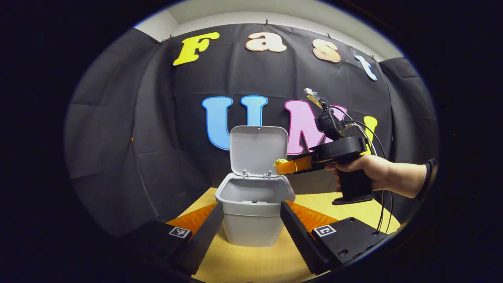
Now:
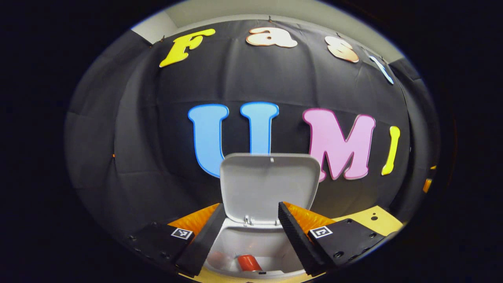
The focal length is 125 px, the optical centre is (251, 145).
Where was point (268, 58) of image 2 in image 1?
[262, 61]
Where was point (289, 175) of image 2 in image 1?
[269, 138]
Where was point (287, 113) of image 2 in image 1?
[274, 103]
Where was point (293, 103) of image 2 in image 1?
[279, 96]
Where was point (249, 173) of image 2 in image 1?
[247, 137]
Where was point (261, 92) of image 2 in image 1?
[255, 88]
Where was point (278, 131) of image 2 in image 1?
[267, 116]
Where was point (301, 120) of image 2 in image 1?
[283, 108]
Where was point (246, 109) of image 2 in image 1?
[245, 100]
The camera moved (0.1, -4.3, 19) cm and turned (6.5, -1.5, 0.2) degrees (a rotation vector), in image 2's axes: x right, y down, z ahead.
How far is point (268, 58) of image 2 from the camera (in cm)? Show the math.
In image 1: (262, 61)
Lens distortion: too large to triangulate
Depth by eye ~ 38.6 cm
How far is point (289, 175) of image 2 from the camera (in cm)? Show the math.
In image 1: (269, 138)
Lens distortion: too large to triangulate
Depth by eye ~ 22.4 cm
